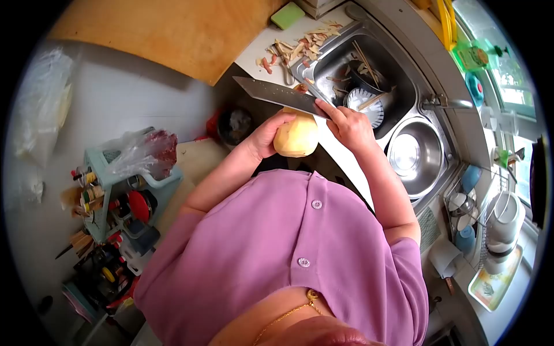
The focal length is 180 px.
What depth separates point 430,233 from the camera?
1.870 ft

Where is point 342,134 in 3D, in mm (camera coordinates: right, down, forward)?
(130, -92, 310)

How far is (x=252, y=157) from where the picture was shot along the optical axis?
0.355 meters

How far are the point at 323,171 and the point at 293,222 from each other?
3.454 ft

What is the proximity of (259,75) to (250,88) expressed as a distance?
31.7cm

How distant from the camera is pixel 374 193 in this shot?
331 millimetres

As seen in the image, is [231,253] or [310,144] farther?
[310,144]

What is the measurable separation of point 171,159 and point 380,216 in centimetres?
67.0

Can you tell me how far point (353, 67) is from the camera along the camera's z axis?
553mm

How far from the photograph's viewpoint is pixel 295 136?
304 millimetres

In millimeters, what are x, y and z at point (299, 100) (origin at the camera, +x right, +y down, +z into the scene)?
(44, -146, 286)

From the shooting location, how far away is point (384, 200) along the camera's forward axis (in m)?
0.314

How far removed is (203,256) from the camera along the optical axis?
0.177 meters

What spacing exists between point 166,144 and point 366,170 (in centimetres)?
60.9

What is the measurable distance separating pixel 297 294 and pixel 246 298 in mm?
54

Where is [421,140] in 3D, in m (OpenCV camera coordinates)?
(0.647, -0.187, 0.560)

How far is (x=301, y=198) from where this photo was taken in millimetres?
264

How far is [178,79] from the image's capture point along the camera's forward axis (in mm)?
518

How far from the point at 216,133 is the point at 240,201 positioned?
970mm
